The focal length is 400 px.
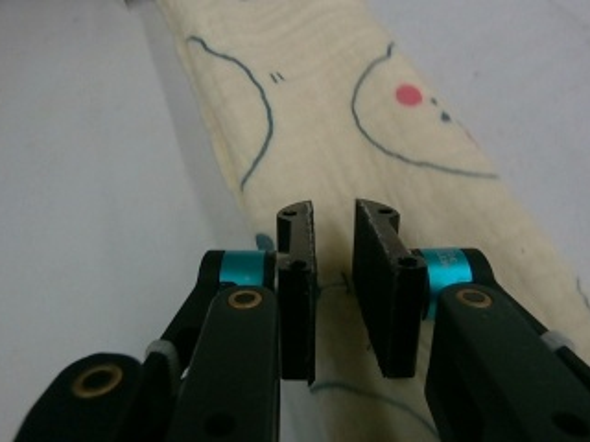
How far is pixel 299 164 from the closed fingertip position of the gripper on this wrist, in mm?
31

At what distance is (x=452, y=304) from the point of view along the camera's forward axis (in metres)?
0.066

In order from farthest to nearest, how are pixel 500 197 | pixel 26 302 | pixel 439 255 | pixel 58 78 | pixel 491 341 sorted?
pixel 58 78, pixel 26 302, pixel 500 197, pixel 439 255, pixel 491 341

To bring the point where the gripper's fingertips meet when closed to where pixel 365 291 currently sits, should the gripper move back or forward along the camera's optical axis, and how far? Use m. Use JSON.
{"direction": "back", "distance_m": 0.022}

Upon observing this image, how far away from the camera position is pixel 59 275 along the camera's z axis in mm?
141

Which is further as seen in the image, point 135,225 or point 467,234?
point 135,225

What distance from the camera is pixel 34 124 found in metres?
0.182

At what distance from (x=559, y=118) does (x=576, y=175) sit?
0.071 feet

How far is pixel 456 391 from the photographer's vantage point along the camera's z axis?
6.3 centimetres

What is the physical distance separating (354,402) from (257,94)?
11.2 centimetres

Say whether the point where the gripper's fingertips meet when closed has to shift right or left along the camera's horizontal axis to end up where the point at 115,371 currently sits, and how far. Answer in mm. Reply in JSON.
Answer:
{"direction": "left", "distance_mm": 33}

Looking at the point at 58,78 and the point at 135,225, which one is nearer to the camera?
the point at 135,225

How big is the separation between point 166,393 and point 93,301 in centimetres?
8.8

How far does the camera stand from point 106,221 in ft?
0.483

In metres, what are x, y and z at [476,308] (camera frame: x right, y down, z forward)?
(0.029, 0.014, 0.064)

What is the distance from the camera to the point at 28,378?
4.96 inches

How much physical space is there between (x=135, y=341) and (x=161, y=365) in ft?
0.236

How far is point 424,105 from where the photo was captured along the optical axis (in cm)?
13.8

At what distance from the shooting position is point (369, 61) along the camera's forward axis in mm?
153

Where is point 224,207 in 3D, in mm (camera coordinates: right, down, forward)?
(-25, -5, 139)

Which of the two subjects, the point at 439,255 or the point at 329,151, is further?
the point at 329,151

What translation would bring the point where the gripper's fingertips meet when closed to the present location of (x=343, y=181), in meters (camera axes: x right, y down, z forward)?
(0.007, -0.018, 0.009)

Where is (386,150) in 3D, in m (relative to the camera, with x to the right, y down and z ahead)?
(0.028, -0.022, 0.124)

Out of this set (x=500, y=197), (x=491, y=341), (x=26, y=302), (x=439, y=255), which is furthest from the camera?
(x=26, y=302)

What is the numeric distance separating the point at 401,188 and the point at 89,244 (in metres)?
0.110

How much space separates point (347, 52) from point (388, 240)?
0.337 ft

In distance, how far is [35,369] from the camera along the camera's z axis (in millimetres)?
127
